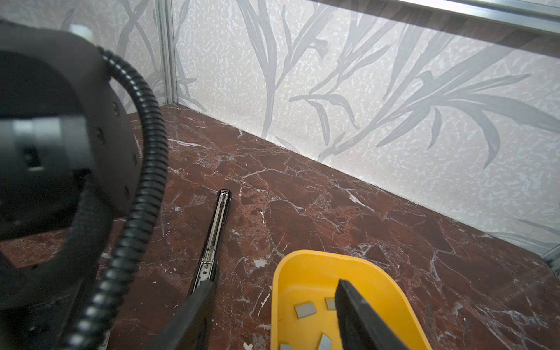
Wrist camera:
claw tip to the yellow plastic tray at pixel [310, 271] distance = 20.2 cm
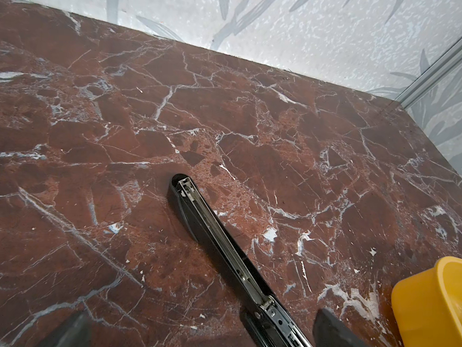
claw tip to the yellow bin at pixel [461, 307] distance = 40.6 cm
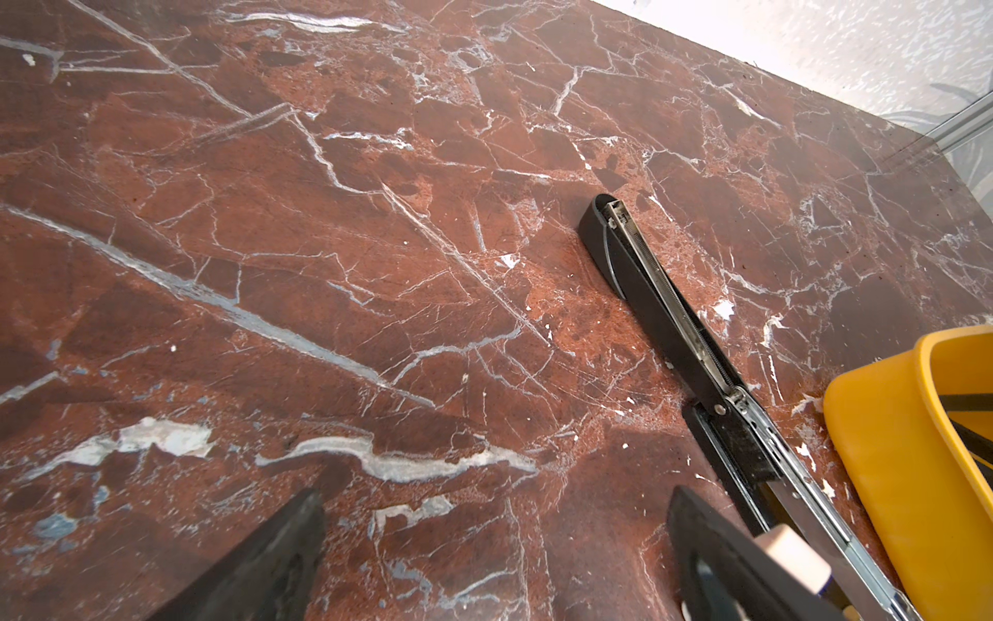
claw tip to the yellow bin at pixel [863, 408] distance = 26.7 cm
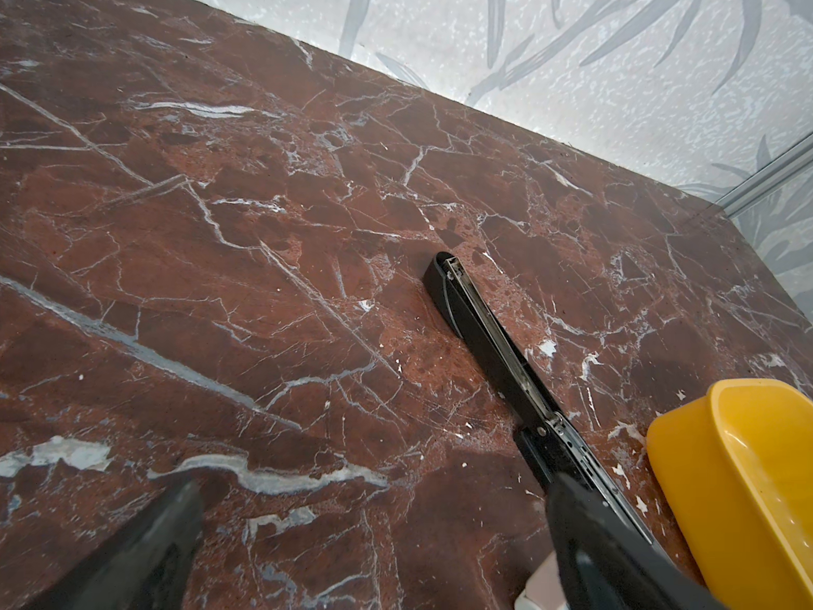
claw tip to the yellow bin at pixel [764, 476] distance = 43.5 cm
